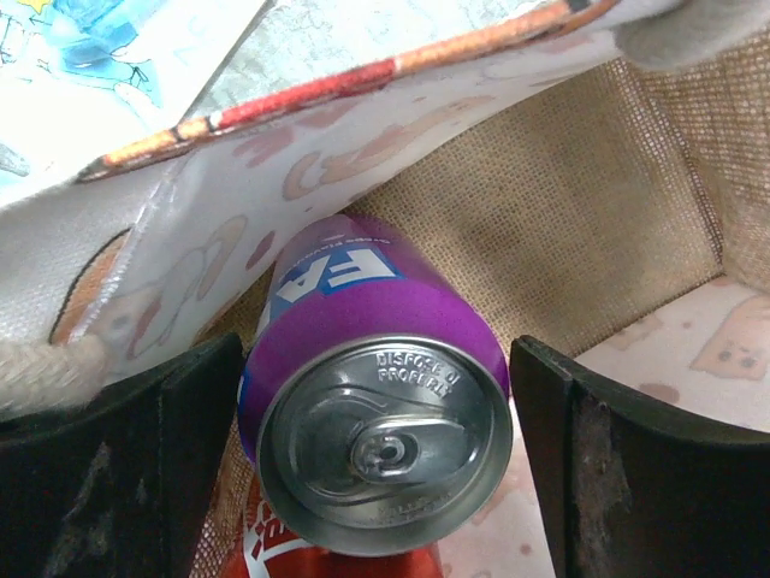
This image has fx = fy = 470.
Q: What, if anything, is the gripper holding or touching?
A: The gripper's jaws are on either side of a purple beverage can and appear to be touching it.
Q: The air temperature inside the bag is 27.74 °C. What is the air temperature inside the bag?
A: The air temperature inside the bag is 27.74 °C.
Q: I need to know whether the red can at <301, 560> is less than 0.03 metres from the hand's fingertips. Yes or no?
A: No.
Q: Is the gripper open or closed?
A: The gripper is open, with its two jaws spread apart.
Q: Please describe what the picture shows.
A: The picture shows two dark gripper jaws on either side of a purple beverage can, with a red can beneath it, inside a bag with a woven brown interior and printed fabric.
